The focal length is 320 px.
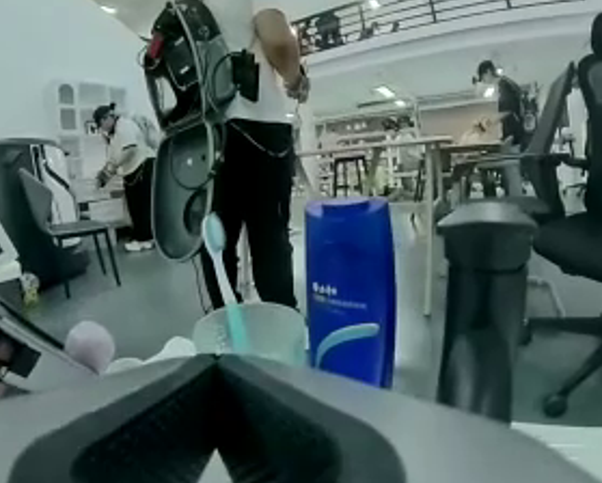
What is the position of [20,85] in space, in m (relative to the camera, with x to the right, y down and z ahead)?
(-2.507, -1.372, 2.028)

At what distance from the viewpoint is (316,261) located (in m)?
0.193

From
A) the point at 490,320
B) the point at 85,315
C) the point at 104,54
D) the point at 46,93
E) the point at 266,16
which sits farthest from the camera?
the point at 104,54

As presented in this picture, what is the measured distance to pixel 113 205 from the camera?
9.445 feet

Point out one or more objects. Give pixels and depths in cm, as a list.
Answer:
- soap [89, 346]: 21.8 cm

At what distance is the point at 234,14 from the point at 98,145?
284.5 cm

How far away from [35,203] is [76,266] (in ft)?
2.212

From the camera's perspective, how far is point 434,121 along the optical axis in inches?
222.94

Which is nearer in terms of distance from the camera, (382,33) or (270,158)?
(270,158)

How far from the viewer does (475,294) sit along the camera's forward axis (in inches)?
6.10

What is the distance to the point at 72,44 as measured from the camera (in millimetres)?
2486

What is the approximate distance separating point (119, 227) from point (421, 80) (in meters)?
5.463

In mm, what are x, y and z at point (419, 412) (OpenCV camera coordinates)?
(31, 43, 80)

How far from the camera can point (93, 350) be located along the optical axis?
0.219m

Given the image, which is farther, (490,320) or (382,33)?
(382,33)

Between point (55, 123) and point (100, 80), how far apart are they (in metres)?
0.819

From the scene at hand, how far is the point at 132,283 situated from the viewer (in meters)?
1.993

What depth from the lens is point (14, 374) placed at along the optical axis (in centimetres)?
14.9
